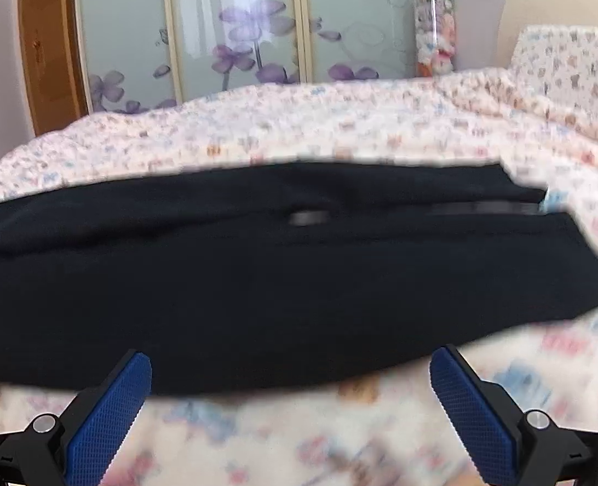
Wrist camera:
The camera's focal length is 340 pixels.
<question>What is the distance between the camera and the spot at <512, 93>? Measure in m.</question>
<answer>Approximately 0.78 metres.</answer>
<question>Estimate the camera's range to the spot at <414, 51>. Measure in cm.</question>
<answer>Approximately 195 centimetres.</answer>
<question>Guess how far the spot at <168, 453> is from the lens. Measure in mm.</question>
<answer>Approximately 127 millimetres.</answer>
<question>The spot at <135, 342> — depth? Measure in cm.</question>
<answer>Approximately 19 centimetres.</answer>
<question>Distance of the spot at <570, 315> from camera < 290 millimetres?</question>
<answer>Yes.</answer>
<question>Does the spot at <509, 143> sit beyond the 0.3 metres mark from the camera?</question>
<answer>Yes.</answer>
